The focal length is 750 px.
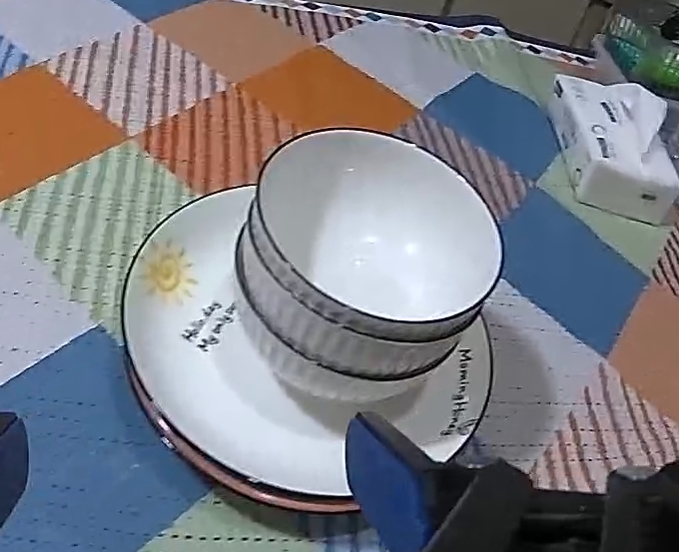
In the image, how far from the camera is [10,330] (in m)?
0.39

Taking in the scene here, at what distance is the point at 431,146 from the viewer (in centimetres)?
62.1

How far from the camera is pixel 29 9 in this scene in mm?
617

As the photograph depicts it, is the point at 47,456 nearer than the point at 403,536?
No

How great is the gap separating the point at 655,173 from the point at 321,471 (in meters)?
0.41

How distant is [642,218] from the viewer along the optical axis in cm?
62.7

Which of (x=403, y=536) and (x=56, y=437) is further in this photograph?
(x=56, y=437)

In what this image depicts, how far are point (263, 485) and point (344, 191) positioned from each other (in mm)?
154

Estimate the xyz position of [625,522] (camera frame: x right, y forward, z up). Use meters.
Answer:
(0.038, 0.087, -0.031)

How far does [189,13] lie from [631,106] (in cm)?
42.4

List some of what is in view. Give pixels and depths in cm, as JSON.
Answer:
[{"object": "worktop", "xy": [10, 156], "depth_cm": 48.2}, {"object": "plates", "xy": [199, 355], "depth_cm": 38.2}]

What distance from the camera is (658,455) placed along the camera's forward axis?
0.45m

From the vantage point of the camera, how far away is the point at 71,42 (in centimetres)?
59.2

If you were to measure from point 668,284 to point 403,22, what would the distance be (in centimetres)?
39.5

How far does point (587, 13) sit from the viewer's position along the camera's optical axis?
1.60 metres

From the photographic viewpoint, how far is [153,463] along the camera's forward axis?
1.189 feet

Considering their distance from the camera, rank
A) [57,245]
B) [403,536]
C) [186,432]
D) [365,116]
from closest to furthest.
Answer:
[403,536]
[186,432]
[57,245]
[365,116]

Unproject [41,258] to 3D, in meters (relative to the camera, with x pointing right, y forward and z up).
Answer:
(-0.181, 0.430, 0.011)
